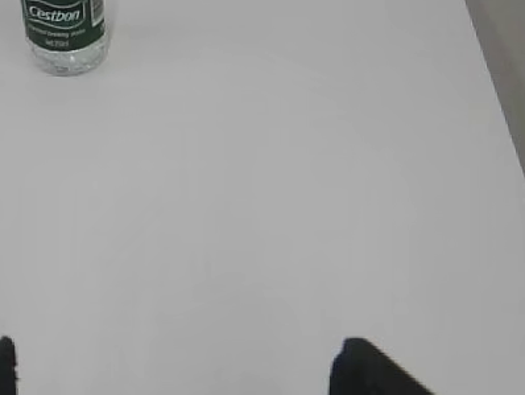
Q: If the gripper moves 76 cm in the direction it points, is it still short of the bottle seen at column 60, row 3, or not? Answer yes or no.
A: no
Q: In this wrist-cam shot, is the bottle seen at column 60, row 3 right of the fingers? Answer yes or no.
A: no
